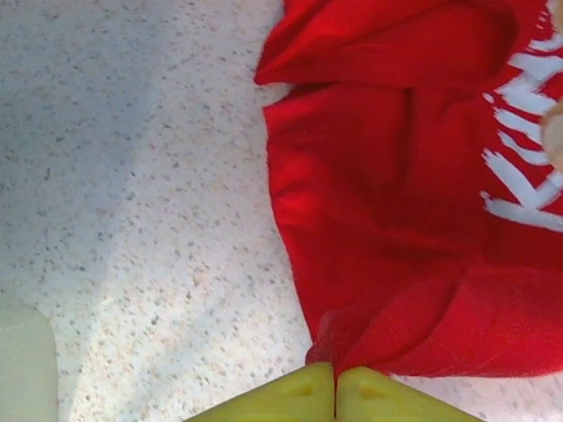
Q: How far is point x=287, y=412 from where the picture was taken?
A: Maybe 7.1 centimeters.
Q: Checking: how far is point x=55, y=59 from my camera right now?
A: Maybe 33.6 centimeters.
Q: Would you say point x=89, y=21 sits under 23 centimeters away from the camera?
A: No
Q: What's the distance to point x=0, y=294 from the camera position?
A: It's roughly 32.7 centimeters from the lens.
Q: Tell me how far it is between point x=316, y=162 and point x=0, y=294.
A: The distance is about 22.3 centimeters.
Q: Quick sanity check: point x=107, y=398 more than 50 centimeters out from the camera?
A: No
